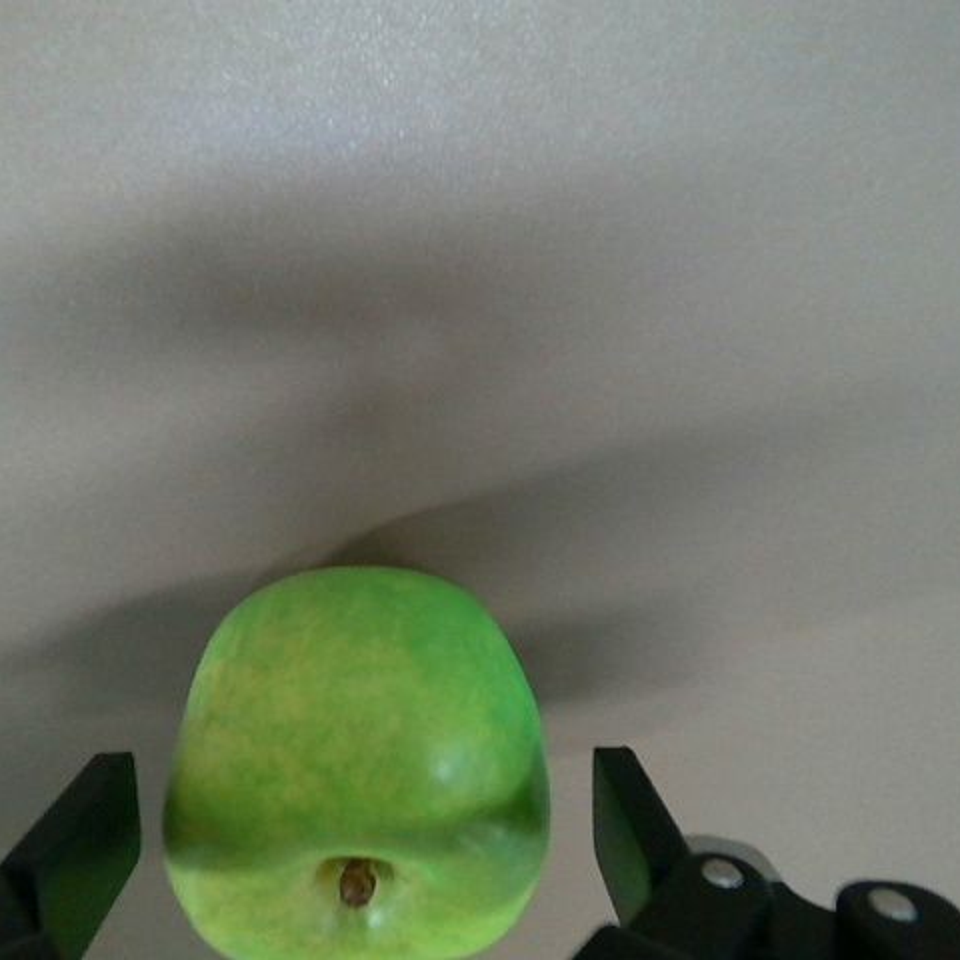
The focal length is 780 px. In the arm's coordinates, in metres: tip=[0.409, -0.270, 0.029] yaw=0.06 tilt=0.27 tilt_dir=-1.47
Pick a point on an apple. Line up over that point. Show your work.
Apple: at (357, 811)
Going straight down, the gripper lands at: (365, 764)
Gap right in the picture ≈ 0.000 m
Gap up in the picture ≈ 0.014 m (measured in the arm's xy plane; from this camera angle, the point appears below the landing spot)
Picture right, in the arm's axes = (cos(yaw), sin(yaw)) = (cos(0.06), sin(0.06)) = (0.998, 0.060)
Picture up, in the arm's axes = (-sin(yaw), cos(yaw)) = (-0.060, 0.998)
Move = gap right × picture right + gap up × picture up = 0.000 × (0.998, 0.060) + 0.014 × (-0.060, 0.998) = (-0.001, 0.014) m
Target = tip + move = (0.409, -0.270) + (-0.001, 0.014) = (0.408, -0.256) m
Length of the move = √((-0.001)² + 0.014²) = 0.014 m
Lined up before the move (within 0.02 m)? 0.014 < 0.02, so yes
